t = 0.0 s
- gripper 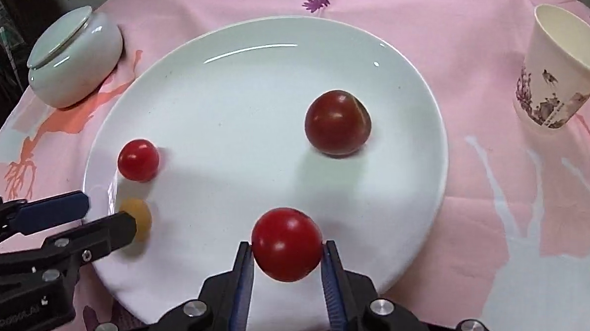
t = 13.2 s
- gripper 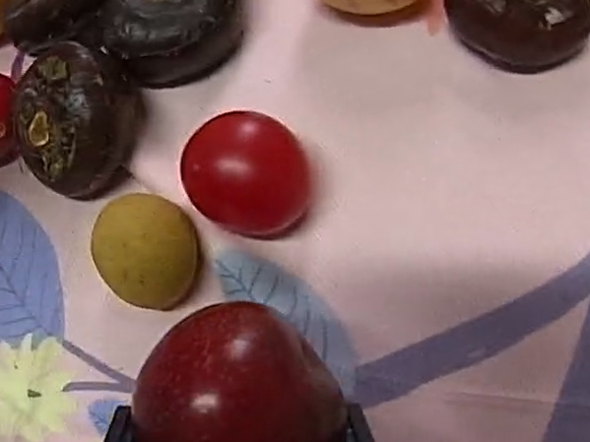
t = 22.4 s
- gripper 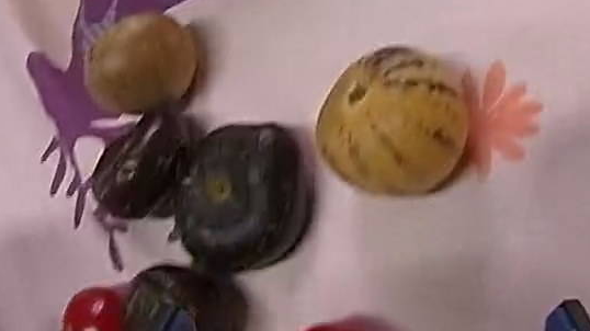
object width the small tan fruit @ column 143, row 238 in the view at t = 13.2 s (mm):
29
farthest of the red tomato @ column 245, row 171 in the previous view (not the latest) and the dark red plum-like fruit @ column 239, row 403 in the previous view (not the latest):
red tomato
